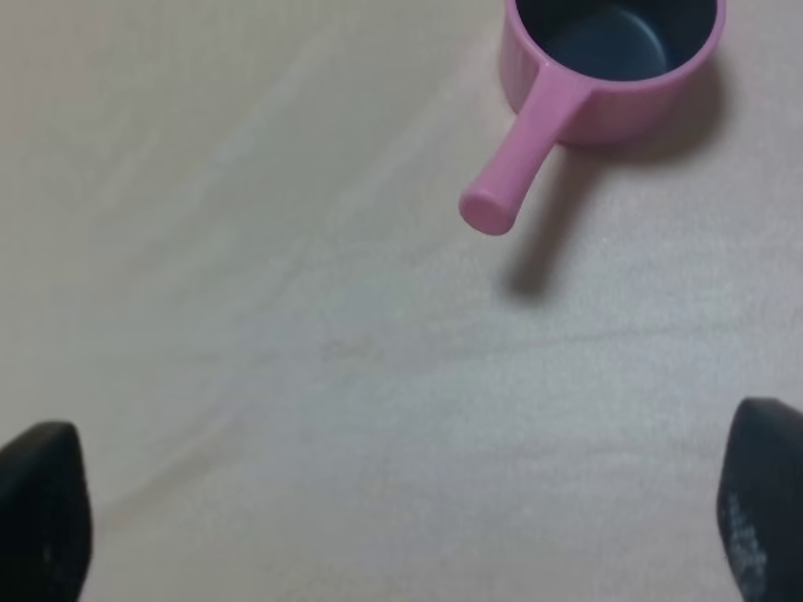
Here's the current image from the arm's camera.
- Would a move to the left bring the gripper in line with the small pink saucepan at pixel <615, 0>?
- no
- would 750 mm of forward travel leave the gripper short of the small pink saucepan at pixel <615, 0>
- no
